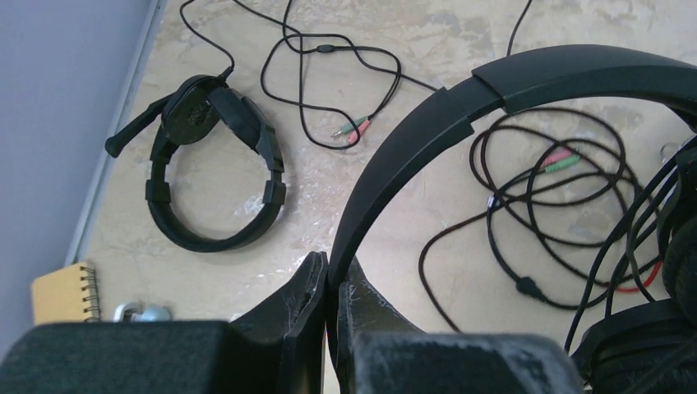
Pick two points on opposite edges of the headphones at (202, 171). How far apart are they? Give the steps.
Physical span ~ 16.6 cm
Edges: (149, 208), (271, 126)
Apparent span = sqrt((271 - 149)**2 + (208 - 126)**2) = 147 px
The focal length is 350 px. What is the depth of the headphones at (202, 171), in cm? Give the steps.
Distance from the camera = focal length * physical span / apparent span = 350 * 16.6 / 147 = 39.5 cm
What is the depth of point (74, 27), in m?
0.444
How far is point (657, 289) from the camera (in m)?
0.322
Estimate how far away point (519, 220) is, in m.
0.351
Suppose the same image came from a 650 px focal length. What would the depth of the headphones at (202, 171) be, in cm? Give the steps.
Distance from the camera = focal length * physical span / apparent span = 650 * 16.6 / 147 = 73.4 cm
